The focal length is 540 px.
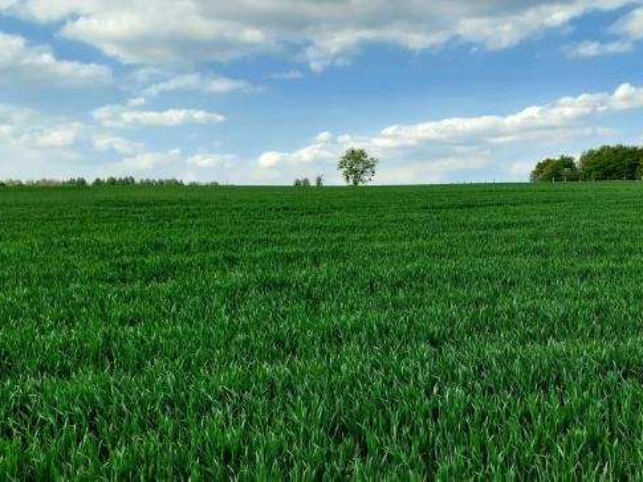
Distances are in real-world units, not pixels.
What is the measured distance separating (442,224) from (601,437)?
42.3ft

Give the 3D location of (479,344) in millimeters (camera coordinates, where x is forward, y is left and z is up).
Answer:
(3973, -1185, -781)

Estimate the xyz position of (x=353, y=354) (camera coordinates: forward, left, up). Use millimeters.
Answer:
(3823, -229, -807)

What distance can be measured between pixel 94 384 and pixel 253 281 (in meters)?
3.66

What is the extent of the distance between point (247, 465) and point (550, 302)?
4012 mm

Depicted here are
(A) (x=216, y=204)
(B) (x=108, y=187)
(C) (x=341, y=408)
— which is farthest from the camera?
(B) (x=108, y=187)

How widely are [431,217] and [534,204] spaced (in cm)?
988

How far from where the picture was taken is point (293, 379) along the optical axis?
3.32 meters

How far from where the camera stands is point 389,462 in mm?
2449

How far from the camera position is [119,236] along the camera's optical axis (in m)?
12.7

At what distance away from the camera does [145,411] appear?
3.03 metres

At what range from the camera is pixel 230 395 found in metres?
3.18

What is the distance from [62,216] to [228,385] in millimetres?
18626

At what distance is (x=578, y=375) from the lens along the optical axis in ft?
10.6

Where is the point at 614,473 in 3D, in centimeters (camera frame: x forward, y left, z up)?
(229, -129, -102)

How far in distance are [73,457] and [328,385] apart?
4.47ft

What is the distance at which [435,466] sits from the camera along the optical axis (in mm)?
2421

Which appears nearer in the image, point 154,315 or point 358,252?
point 154,315

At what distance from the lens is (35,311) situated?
5.52 metres

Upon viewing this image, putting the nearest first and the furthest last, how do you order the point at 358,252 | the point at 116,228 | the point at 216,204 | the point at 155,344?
the point at 155,344 → the point at 358,252 → the point at 116,228 → the point at 216,204

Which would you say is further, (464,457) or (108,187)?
(108,187)

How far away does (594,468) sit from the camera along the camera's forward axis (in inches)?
90.8

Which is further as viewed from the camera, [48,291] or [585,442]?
[48,291]
